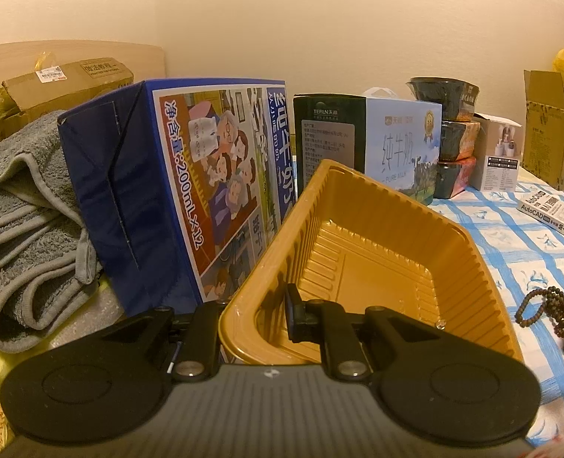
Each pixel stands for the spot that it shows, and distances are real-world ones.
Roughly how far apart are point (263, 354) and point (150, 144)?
0.358 feet

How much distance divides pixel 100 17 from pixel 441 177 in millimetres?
1262

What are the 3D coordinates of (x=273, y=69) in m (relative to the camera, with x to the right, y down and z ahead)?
(-0.030, -0.698, 1.070)

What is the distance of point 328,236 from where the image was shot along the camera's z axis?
0.301m

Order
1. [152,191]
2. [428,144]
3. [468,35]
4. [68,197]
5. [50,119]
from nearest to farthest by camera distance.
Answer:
[152,191], [68,197], [50,119], [428,144], [468,35]

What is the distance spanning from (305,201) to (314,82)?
1.074 meters

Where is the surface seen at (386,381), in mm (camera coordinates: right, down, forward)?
(24, 35, 53)

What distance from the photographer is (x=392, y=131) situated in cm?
33.4

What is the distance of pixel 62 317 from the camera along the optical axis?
5.73 inches

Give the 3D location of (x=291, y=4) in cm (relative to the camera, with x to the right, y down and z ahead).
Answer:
(5.4, -96.8, 90.5)

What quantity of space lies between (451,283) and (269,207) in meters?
0.225

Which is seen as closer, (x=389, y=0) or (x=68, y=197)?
(x=68, y=197)

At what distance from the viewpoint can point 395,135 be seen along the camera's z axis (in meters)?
0.341

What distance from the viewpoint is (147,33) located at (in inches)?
37.48

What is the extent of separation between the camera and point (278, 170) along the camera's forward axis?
0.324 m

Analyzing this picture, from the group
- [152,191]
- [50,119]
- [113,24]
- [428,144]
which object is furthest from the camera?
[113,24]

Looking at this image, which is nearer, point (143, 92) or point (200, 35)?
point (143, 92)

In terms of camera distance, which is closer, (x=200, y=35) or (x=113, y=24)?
(x=113, y=24)

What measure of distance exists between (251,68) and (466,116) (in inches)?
37.03

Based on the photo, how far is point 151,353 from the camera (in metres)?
0.065

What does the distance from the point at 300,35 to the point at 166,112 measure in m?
1.155

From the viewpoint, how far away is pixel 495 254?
329 millimetres

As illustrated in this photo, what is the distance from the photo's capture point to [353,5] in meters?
0.866
